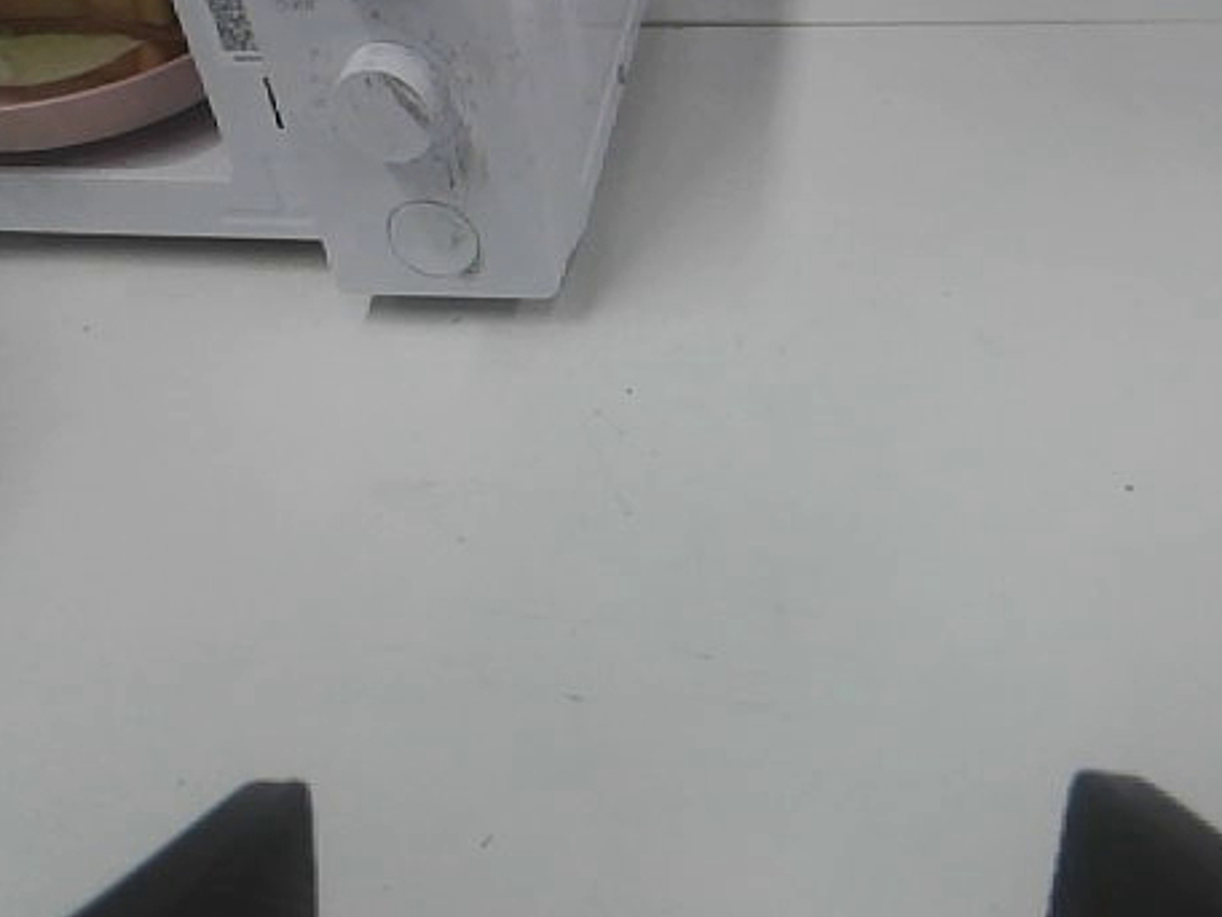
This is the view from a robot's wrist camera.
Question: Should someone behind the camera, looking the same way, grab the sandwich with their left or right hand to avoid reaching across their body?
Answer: left

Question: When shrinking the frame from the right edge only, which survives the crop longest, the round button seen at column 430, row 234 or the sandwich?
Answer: the sandwich

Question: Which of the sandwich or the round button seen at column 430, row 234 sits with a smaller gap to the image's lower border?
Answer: the round button

